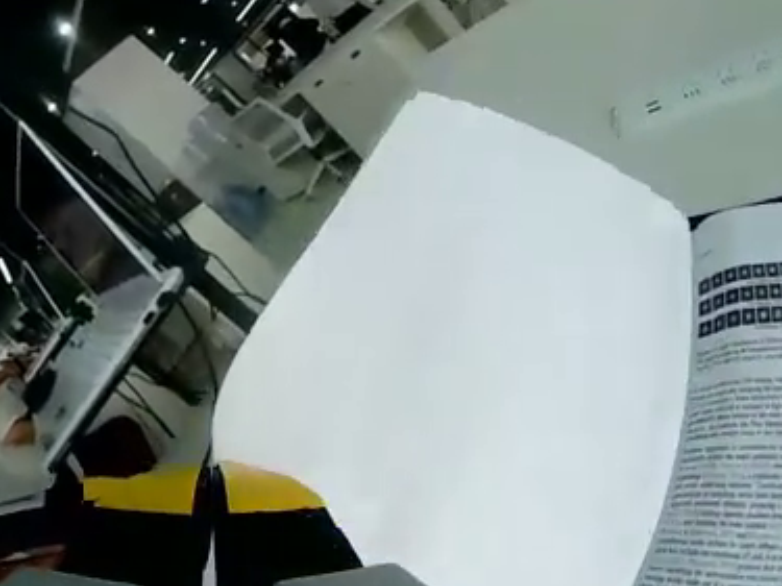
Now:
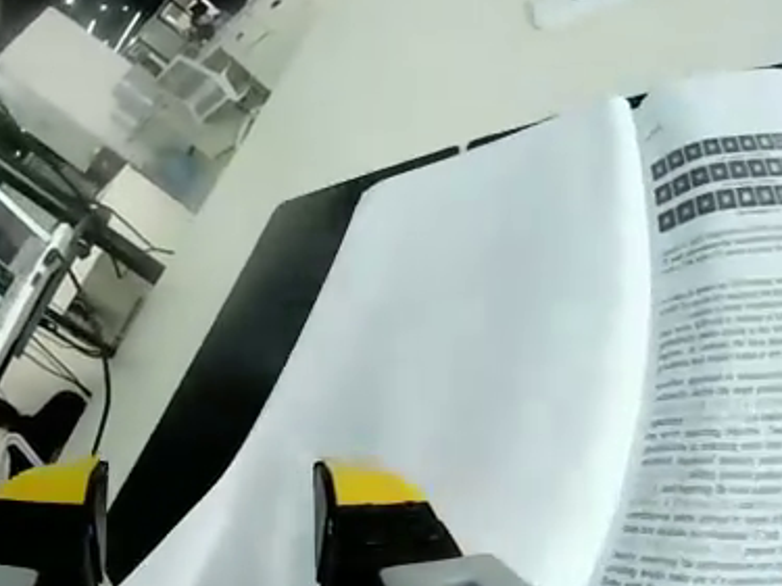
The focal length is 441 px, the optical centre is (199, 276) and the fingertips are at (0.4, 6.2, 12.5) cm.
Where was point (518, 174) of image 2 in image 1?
[577, 268]
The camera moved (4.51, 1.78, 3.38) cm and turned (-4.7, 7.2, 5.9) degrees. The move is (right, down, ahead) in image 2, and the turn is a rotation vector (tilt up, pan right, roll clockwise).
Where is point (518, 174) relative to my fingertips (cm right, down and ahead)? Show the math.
Match in image 1: (577, 268)
Lens distortion: too large to triangulate
Depth ≈ 17.6 cm
Right of the camera ≈ 16.1 cm
Down from the camera ≈ -5.2 cm
Offset = (right, down, depth) − fingertips = (16.1, -5.2, 17.6) − (0.4, 6.2, 12.5) = (15.7, -11.4, 5.1) cm
Would closing now pinch that exact spot? no
